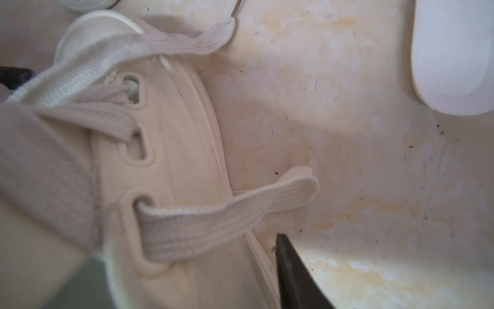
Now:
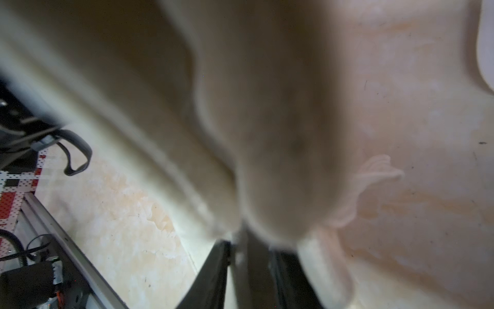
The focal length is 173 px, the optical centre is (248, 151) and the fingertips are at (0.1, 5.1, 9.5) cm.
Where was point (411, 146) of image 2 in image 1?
[358, 152]
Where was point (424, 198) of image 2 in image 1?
[370, 202]
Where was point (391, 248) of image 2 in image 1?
[346, 254]
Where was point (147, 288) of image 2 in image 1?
out of view
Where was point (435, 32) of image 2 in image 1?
[375, 33]
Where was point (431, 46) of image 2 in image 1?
[372, 48]
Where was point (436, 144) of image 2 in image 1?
[378, 149]
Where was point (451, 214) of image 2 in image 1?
[390, 214]
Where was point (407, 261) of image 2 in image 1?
[359, 264]
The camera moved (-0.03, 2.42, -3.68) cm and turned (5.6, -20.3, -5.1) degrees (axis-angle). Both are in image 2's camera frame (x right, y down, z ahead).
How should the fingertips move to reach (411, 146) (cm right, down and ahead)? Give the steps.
Match in image 1: (358, 152)
Lens distortion: small
Corrected for the turn = (358, 152) rotated by (-5.6, 20.3, 5.1) degrees = (476, 190)
Disparity in x = 476 - 411 = 65 px
Pixels from centre = 476 - 248 = 228 px
Depth = (focal length · move right - pixels from centre · move ahead) / disparity = (173 · (-0.03) - 228 · (-3.68)) / 65 = (-5.19 - (-839.04)) / 65 = 833.85 / 65 = 12.8 cm
Right of the camera = (x - centre x) · depth / focal length = (411 - 248) · 12.8 / 173 = 12.1 cm
Down from the camera = (y - centre y) · depth / focal length = (146 - 151) · 12.8 / 173 = -0.4 cm
From the fingertips = (right, down, depth) - fingertips = (12.1, -0.4, 12.8) - (0.1, 5.1, 9.5) = (12.0, -5.5, 3.3) cm
Between the fingers? no
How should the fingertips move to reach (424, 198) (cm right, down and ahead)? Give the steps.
Match in image 1: (370, 202)
Lens distortion: small
Corrected for the turn = (370, 202) rotated by (-5.6, 20.3, 5.1) degrees = (501, 269)
Disparity in x = 501 - 424 = 77 px
Pixels from centre = 501 - 248 = 253 px
Depth = (focal length · move right - pixels from centre · move ahead) / disparity = (173 · (-0.03) - 253 · (-3.68)) / 77 = (-5.19 - (-931.04)) / 77 = 925.85 / 77 = 12.0 cm
Right of the camera ≈ 12.2 cm
Down from the camera ≈ 3.0 cm
From the fingertips = (right, down, depth) - fingertips = (12.2, 3.0, 12.0) - (0.1, 5.1, 9.5) = (12.1, -2.1, 2.5) cm
Between the fingers? no
